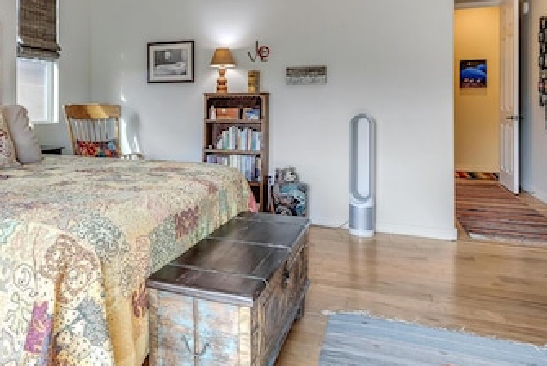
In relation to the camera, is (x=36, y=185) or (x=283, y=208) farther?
(x=283, y=208)

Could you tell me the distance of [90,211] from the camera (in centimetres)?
143

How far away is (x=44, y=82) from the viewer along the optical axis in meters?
3.97

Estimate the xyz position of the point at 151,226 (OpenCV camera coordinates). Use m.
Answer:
(-0.45, 0.16, 1.60)

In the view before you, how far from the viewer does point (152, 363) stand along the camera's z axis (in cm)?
158

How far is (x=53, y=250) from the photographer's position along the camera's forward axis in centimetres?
117

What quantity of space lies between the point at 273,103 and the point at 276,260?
2710mm

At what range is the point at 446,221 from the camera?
4101 millimetres

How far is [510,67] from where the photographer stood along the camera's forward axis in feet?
19.6

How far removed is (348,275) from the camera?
3067 millimetres

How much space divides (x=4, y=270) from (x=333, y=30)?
3510 mm

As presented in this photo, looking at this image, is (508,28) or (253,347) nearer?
(253,347)

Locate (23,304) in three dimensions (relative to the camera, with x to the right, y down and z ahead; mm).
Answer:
(-693, 341, 1182)

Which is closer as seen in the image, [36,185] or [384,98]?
[36,185]

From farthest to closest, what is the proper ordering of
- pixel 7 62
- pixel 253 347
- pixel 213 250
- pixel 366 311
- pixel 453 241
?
pixel 453 241, pixel 7 62, pixel 366 311, pixel 213 250, pixel 253 347

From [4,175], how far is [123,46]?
274cm

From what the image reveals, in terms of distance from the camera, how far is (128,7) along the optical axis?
14.4ft

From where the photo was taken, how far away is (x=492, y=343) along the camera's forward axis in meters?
2.31

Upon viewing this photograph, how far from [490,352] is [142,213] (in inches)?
62.5

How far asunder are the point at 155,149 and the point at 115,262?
3361 millimetres

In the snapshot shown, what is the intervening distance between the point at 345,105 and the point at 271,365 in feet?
9.28

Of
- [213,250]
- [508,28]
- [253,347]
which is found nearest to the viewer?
[253,347]

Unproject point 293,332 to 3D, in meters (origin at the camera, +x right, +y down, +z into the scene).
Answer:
(0.06, 0.67, 2.24)
